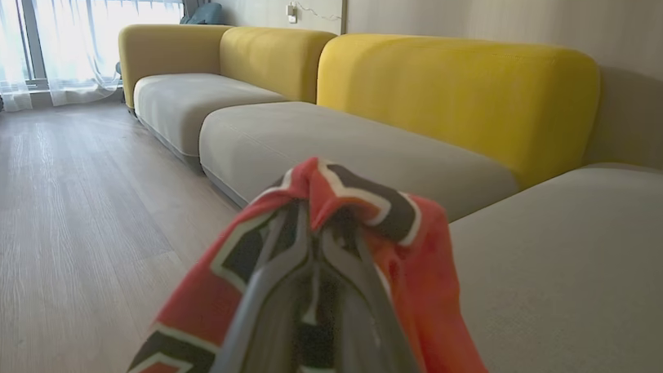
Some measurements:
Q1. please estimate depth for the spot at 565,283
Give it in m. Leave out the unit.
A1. 0.581

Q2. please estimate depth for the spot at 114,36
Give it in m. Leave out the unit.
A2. 3.309

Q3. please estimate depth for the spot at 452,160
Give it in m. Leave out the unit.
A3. 1.100

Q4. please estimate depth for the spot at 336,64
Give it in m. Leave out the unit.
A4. 1.746

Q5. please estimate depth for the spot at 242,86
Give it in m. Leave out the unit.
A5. 2.147

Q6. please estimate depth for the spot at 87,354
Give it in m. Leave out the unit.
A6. 0.898

